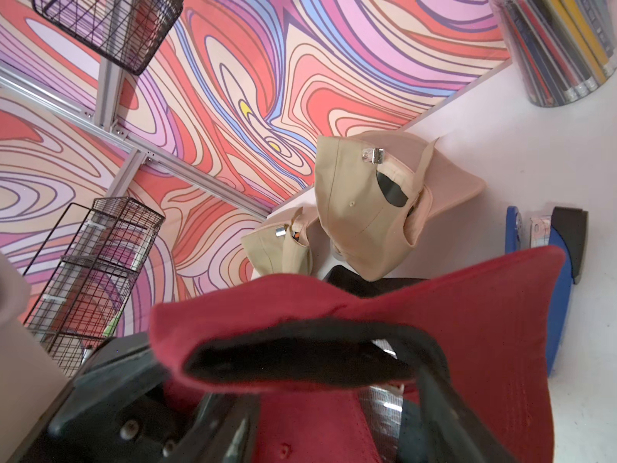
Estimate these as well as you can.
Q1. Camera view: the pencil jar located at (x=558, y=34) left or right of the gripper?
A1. right

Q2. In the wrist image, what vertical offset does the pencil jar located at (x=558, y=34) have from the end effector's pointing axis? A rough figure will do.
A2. 13 cm up

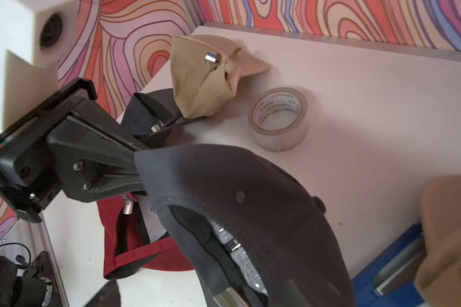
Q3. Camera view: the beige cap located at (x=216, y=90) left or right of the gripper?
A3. right

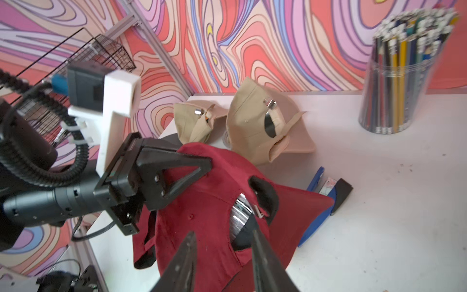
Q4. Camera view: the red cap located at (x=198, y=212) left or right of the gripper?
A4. left

